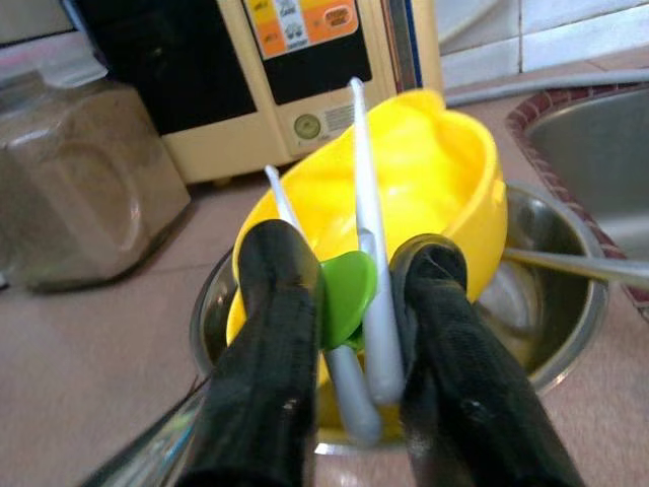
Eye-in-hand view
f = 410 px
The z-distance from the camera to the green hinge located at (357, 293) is 9.0 cm.
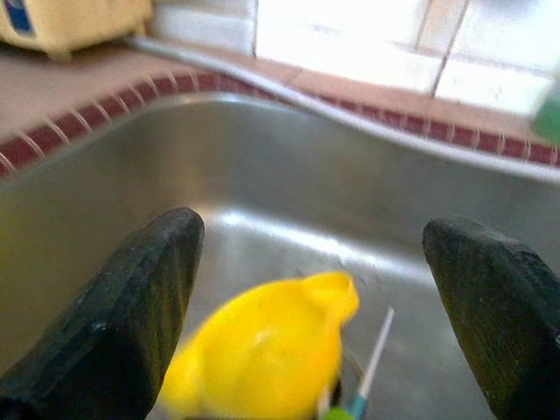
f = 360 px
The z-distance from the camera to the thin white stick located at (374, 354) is 28.5 cm.
